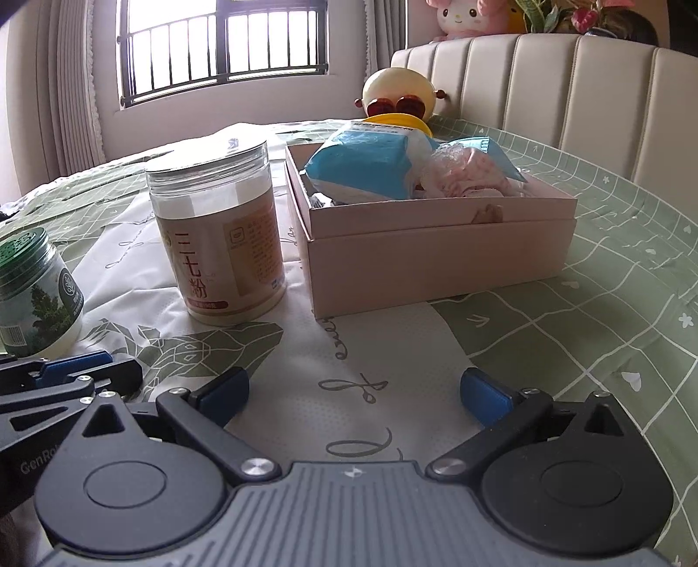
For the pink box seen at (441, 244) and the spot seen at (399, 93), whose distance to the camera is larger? spot seen at (399, 93)
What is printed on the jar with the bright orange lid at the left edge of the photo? The lid is green; a leafy plant is printed.
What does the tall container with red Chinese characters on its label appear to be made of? Clear plastic.
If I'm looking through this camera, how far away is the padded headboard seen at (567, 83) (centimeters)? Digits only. 44.7
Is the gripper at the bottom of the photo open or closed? The gripper is open, with its two fingers spread apart.
